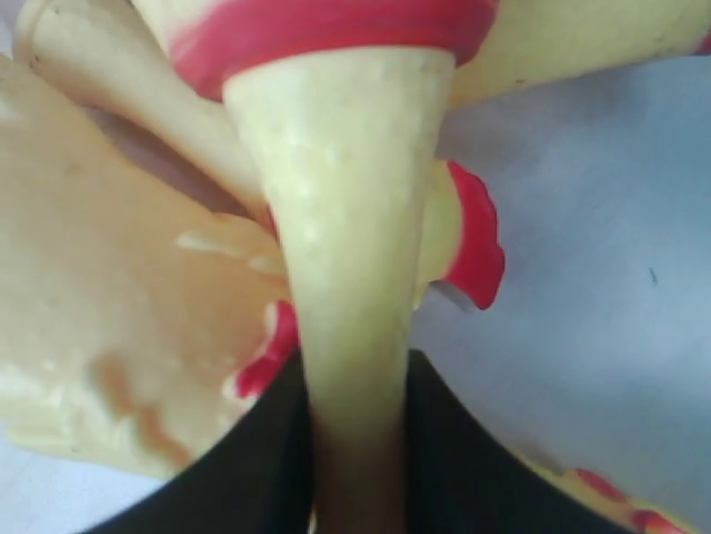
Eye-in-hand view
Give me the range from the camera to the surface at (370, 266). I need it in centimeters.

8.4

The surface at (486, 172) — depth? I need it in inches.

7.3

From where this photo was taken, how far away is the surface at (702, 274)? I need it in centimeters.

17.6

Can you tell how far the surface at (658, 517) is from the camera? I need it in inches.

5.6

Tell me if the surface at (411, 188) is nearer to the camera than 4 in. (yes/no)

Yes.

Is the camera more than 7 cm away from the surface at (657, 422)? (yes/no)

Yes.

